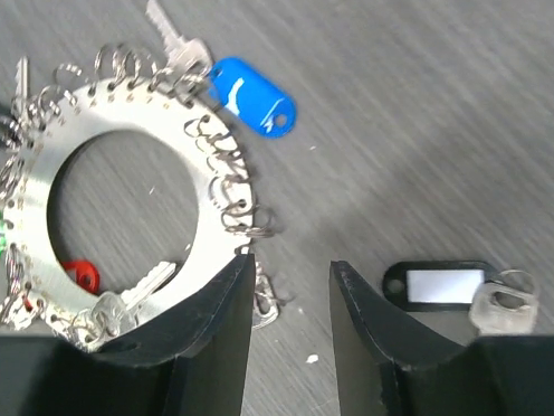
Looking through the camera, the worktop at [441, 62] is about 183 mm away.
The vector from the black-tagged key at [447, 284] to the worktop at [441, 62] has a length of 94 mm.
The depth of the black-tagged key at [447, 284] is 178 mm.
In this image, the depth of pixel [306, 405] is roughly 198 mm.
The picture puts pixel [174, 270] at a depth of 219 mm.
